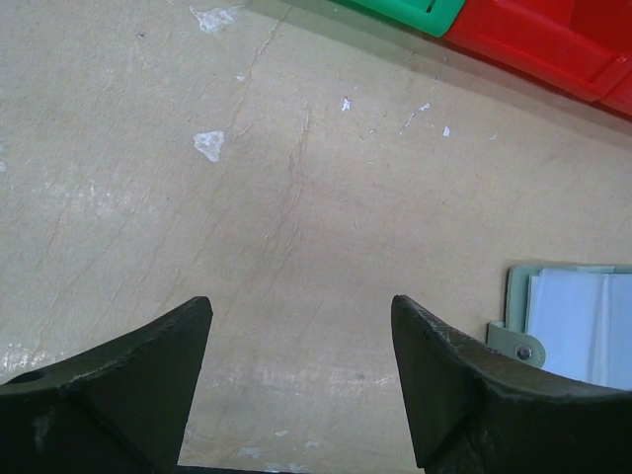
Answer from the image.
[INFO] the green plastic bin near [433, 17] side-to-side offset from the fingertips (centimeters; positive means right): 7
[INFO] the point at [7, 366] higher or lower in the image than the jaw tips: lower
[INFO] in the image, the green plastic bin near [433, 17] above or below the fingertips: above
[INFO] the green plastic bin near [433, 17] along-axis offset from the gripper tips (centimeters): 15
